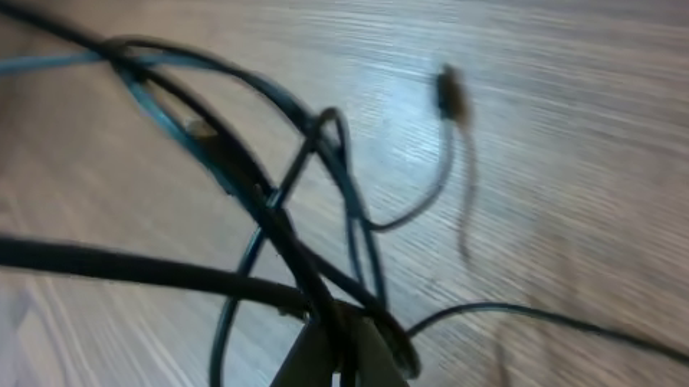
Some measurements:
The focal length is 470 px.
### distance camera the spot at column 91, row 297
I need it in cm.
approx. 42.0 centimeters

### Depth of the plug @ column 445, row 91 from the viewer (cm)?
approx. 24.5 centimeters

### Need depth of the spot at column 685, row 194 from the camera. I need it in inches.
approx. 6.9 inches

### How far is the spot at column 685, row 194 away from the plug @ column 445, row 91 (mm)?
approx. 116 millimeters

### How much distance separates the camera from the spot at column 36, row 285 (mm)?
approx. 491 millimeters

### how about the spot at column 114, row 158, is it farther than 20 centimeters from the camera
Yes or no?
yes

